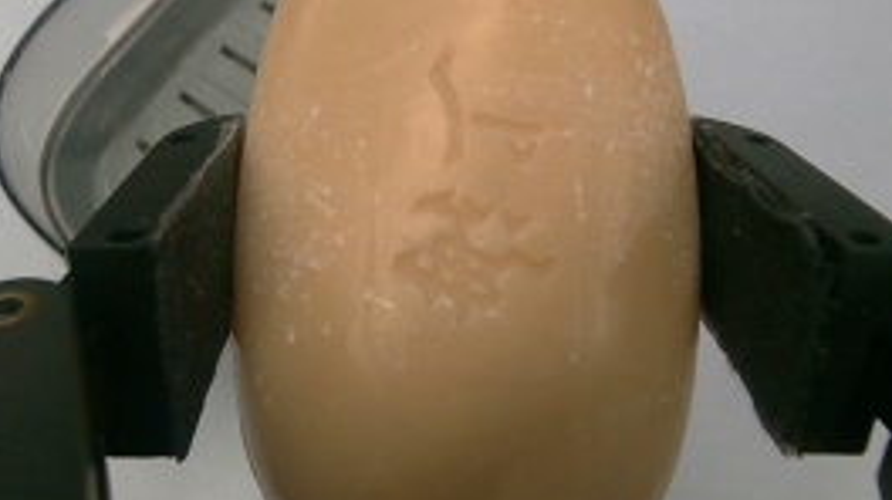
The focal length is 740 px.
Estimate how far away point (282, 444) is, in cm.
7.9
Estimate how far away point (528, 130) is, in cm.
7.8
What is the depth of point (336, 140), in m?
0.081
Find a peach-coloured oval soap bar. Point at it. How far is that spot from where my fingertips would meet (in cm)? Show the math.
Where the fingertips would meet: pixel (448, 154), depth: about 10.8 cm
Peach-coloured oval soap bar: pixel (467, 217), depth: about 7.6 cm
Forward = object depth - fingertip depth = 7.6 - 10.8 = -3.2 cm
Right of the fingertips: about 0.1 cm
Down from the fingertips: about 0.8 cm
Distance = sqrt(forward^2 + right^2 + down^2) = sqrt((-3.2)^2 + 0.1^2 + 0.8^2) = 3.3 cm
